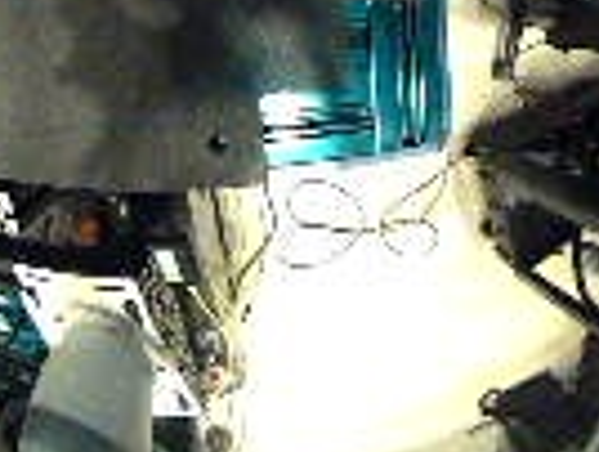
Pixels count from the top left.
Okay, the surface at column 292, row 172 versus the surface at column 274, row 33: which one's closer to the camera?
The surface at column 274, row 33
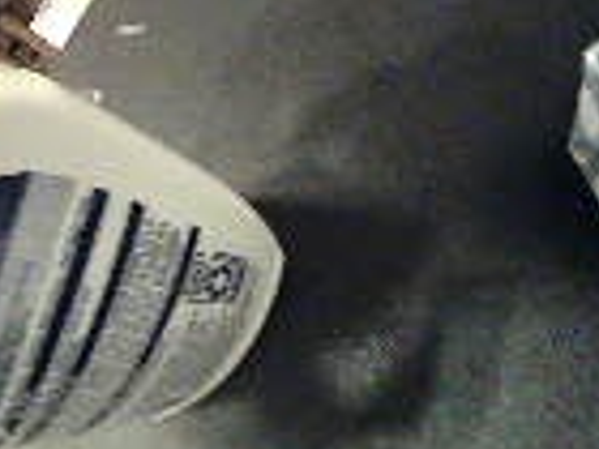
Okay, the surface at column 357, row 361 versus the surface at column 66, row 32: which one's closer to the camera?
The surface at column 357, row 361
